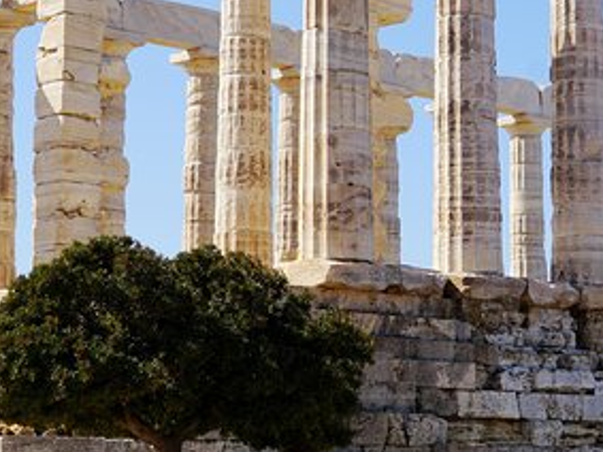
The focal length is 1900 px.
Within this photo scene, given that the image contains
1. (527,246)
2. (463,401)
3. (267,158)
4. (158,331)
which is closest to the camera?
(158,331)

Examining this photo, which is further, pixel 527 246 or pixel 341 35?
pixel 527 246

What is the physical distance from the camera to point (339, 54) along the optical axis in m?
28.4

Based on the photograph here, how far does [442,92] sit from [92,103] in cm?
809

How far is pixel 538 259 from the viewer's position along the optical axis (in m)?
35.4

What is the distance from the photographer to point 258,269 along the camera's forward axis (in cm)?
2057

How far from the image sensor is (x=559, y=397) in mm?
28838

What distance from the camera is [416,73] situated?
4216 cm

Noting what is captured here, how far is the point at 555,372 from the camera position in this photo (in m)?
28.9

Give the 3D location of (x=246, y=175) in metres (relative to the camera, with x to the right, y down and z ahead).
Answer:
(-0.95, -0.86, 32.80)

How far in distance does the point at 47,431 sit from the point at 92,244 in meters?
4.08

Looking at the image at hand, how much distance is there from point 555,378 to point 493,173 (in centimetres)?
336

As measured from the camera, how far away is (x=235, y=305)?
19.6 meters

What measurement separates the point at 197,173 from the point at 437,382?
12523 mm

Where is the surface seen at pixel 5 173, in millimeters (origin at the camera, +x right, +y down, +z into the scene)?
(-5728, -1016, 37374)

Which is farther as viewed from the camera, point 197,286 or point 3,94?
point 3,94

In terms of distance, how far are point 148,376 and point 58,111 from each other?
16847mm

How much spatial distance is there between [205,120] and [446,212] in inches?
404

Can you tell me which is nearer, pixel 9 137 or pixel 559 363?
pixel 559 363

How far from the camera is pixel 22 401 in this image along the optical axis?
18981 millimetres

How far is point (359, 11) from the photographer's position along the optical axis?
28.6 meters

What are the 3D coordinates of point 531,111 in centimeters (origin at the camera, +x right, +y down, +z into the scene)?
(549, -273, 4518)

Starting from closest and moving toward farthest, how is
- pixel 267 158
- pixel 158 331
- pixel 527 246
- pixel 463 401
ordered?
pixel 158 331 < pixel 463 401 < pixel 267 158 < pixel 527 246
